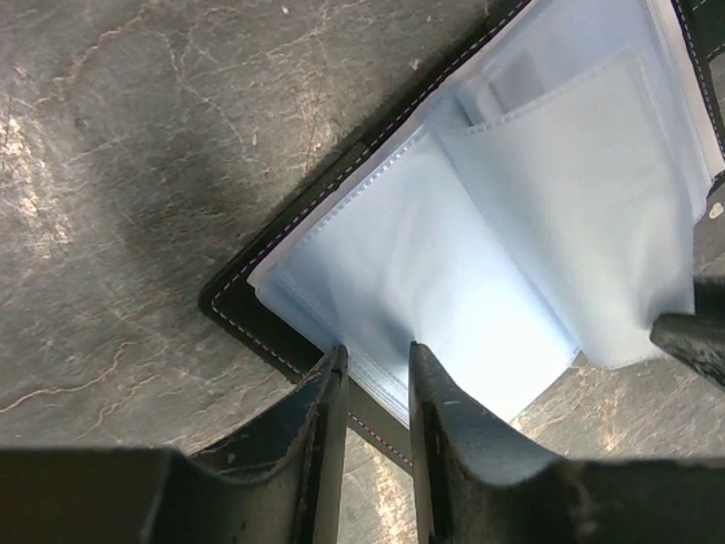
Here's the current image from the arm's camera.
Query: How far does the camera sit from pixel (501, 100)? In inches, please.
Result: 5.3 in
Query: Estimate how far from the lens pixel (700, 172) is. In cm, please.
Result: 17.2 cm
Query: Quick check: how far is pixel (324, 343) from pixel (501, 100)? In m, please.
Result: 0.079 m
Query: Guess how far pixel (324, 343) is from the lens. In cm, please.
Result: 14.3 cm
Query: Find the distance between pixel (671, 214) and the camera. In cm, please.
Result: 12.8 cm
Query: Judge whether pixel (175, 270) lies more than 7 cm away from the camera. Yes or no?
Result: yes
